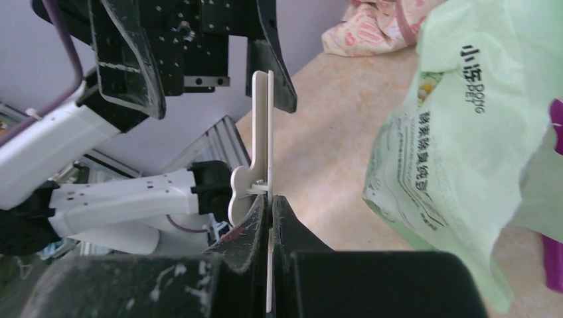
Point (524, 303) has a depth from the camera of 0.312 meters.
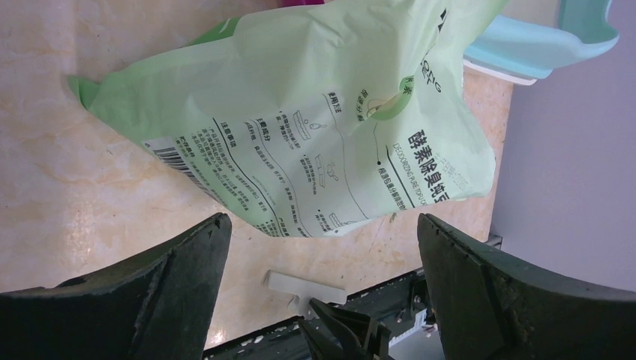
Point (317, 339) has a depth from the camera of 0.378 meters.
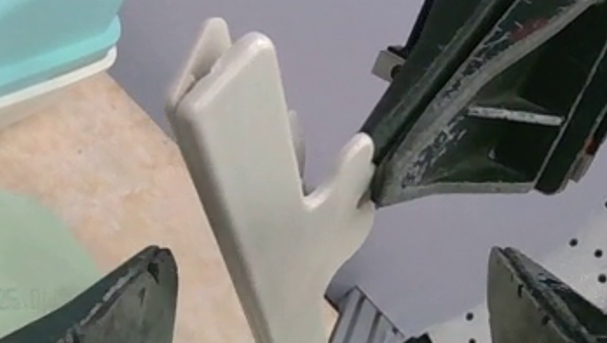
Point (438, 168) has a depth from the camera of 0.197 meters.
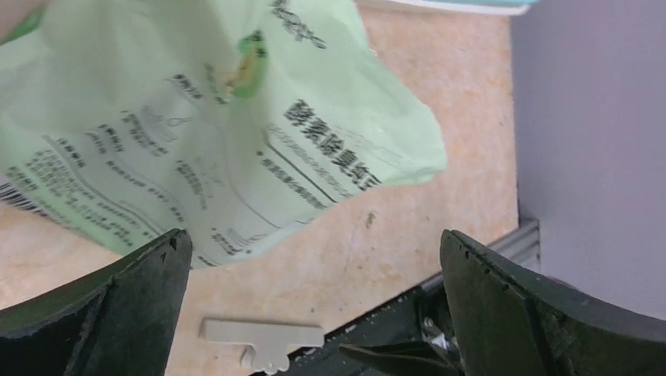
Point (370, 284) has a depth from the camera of 0.538 meters.
